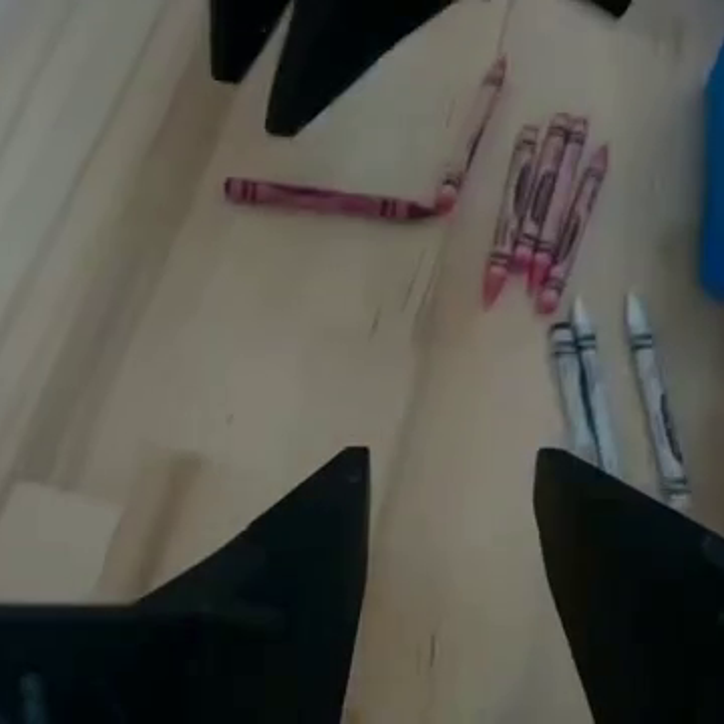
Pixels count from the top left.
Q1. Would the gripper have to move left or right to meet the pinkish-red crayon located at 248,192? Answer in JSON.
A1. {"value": "left"}

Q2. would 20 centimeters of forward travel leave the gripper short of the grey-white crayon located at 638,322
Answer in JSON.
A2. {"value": false}

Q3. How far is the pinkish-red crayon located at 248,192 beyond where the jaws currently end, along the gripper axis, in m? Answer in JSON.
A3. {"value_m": 0.198}

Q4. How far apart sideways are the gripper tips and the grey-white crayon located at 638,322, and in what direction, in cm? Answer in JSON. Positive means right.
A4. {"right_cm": 9.2}

